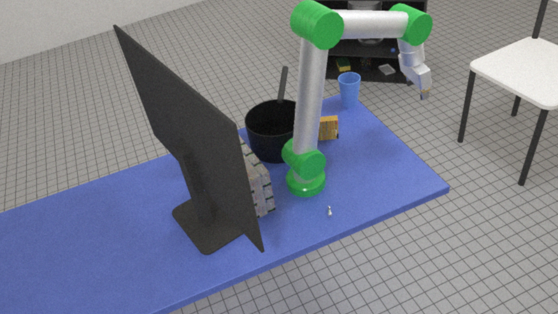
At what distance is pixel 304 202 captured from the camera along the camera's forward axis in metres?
1.34

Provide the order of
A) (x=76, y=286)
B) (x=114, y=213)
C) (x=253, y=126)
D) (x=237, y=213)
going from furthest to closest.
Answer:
(x=253, y=126), (x=114, y=213), (x=76, y=286), (x=237, y=213)

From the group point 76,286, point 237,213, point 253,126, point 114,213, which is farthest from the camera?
point 253,126

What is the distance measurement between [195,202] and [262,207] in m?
0.19

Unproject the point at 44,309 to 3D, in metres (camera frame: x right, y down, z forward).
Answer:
(-0.597, 0.388, 1.169)

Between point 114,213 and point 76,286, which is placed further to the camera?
point 114,213

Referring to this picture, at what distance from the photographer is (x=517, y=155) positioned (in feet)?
7.48

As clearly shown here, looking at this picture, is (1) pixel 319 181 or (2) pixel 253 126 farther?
(2) pixel 253 126

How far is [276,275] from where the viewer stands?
75.51 inches

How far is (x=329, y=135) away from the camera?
1529 millimetres

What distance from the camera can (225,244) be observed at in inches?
49.31

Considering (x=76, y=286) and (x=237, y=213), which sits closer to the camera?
(x=237, y=213)

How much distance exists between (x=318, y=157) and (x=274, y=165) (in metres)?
0.23

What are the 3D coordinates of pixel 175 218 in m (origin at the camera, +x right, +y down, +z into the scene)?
(-0.302, 0.178, 1.339)

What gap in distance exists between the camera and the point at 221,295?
1.88 meters

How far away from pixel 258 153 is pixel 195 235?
1.138ft

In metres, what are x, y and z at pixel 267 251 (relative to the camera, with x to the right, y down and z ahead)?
(-0.032, 0.251, 1.224)

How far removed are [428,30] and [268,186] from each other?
61.8cm

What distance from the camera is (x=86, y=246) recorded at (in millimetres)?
1309

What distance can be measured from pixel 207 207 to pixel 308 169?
299mm

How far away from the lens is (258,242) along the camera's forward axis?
1.02 metres

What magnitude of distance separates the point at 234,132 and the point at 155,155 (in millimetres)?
1901

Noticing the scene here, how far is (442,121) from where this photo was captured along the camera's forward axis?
2.54 meters
